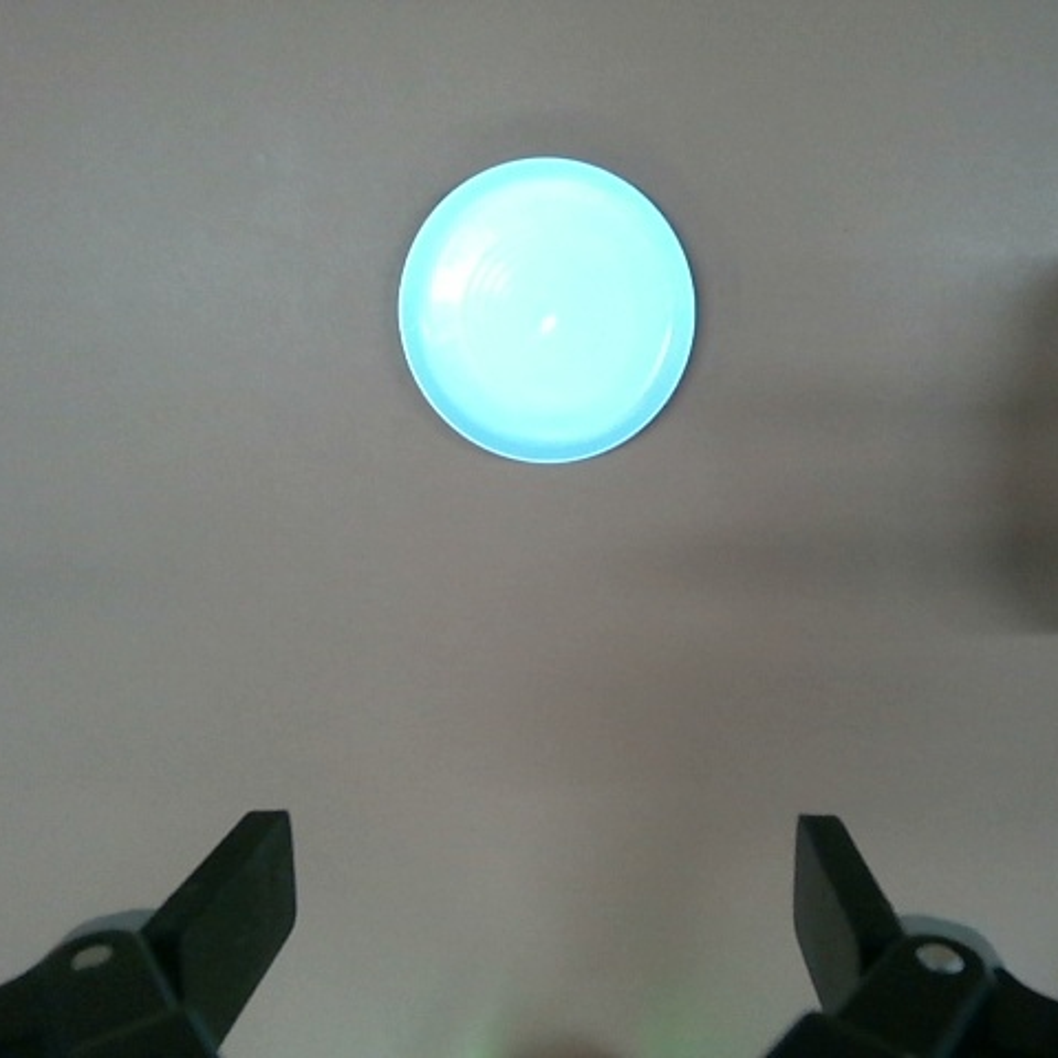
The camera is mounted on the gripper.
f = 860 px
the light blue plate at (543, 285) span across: 0.185 m
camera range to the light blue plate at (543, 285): 0.542 m
